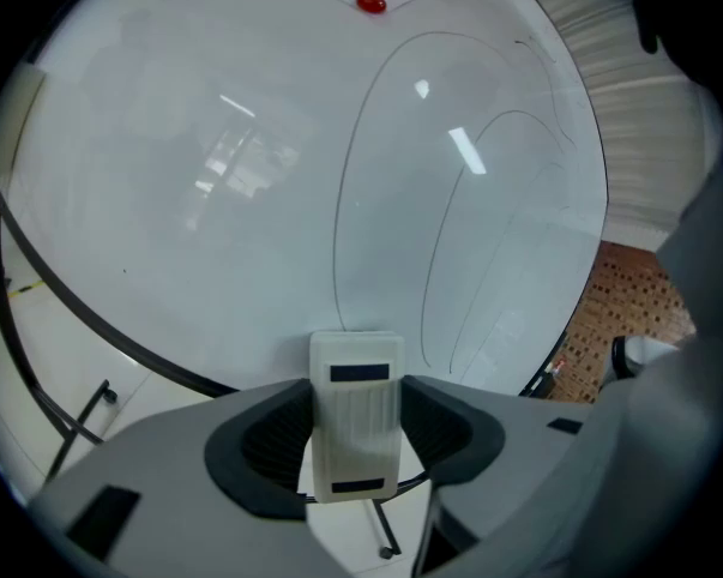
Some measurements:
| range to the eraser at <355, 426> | 0.088 meters |
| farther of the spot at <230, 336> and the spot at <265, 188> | the spot at <230, 336> |
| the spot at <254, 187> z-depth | 0.074 meters |
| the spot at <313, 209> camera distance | 0.086 meters |
